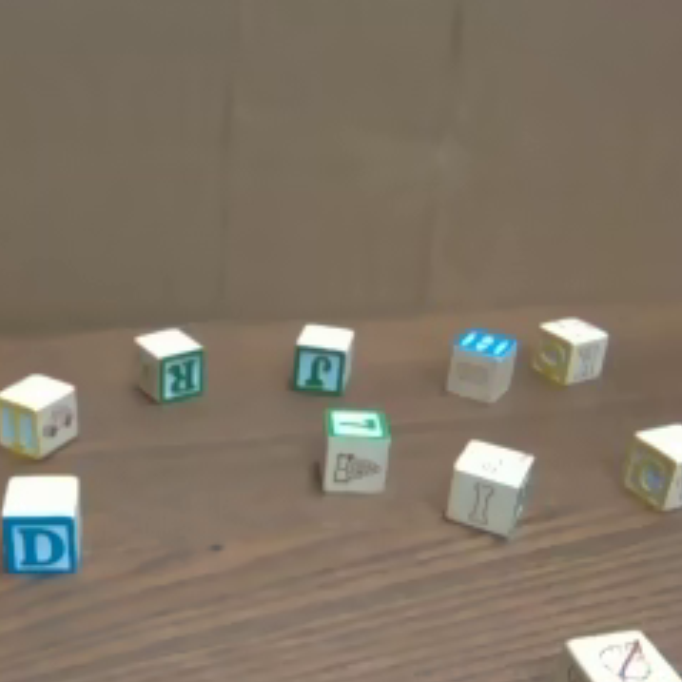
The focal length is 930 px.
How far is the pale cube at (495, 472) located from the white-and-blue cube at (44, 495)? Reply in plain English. Straight-line distance, the pale cube at (495, 472) to the white-and-blue cube at (44, 495): 0.199 m.
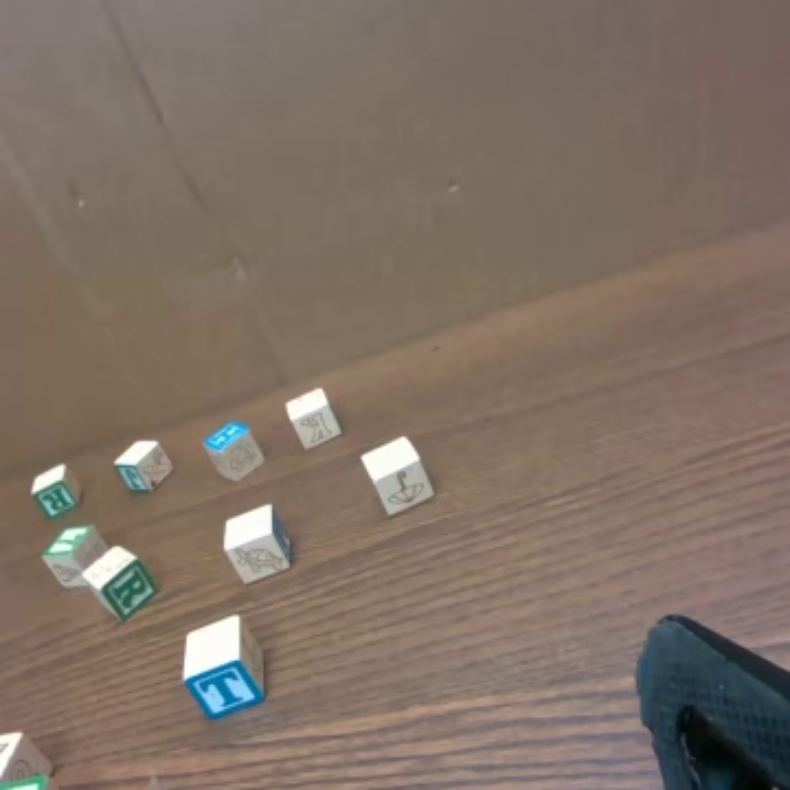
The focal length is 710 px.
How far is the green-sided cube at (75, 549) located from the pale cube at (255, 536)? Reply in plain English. Straight-line distance, the green-sided cube at (75, 549) to the pale cube at (255, 536): 0.151 m.
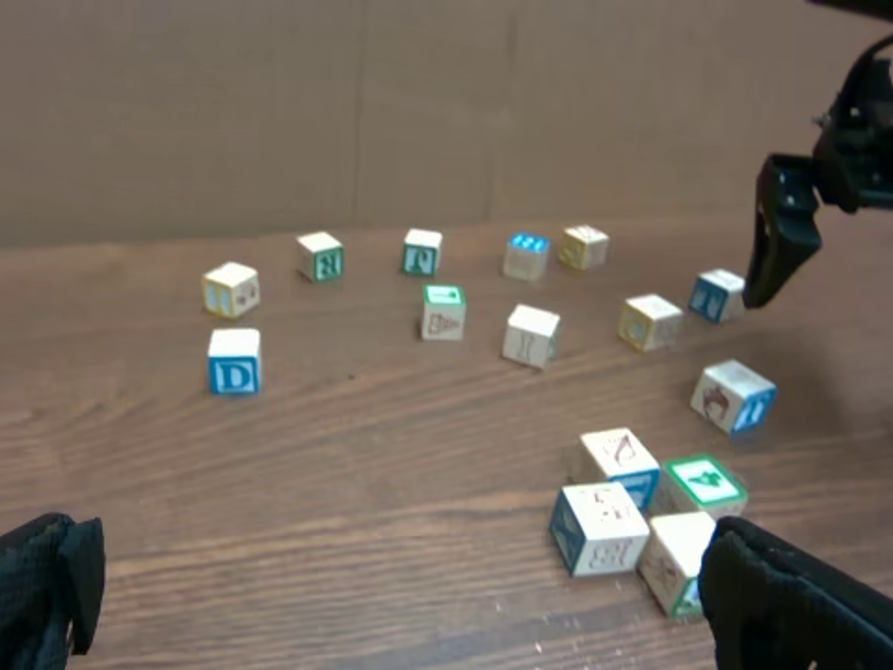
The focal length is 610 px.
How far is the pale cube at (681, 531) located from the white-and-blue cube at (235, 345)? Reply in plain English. Straight-line distance, the pale cube at (681, 531) to the white-and-blue cube at (235, 345): 0.263 m.
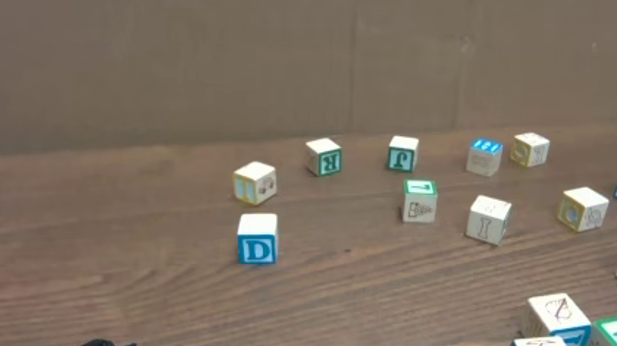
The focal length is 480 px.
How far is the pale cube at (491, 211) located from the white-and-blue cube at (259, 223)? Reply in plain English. Straight-line distance, the pale cube at (491, 211) to the white-and-blue cube at (259, 223): 0.199 m.
